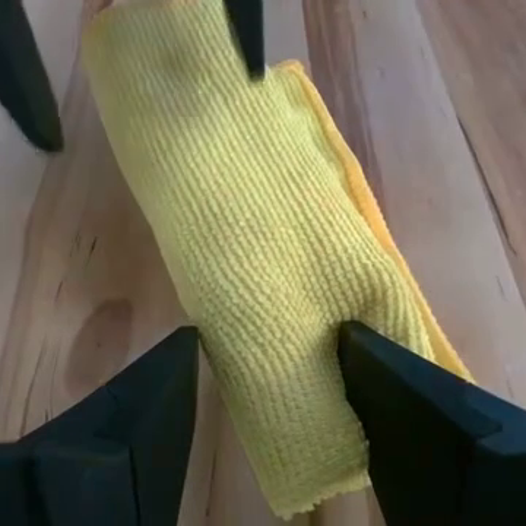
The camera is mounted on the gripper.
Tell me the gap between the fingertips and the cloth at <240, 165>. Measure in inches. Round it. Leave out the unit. 2
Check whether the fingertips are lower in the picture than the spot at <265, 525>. no
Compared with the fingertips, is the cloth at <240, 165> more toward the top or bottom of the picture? top
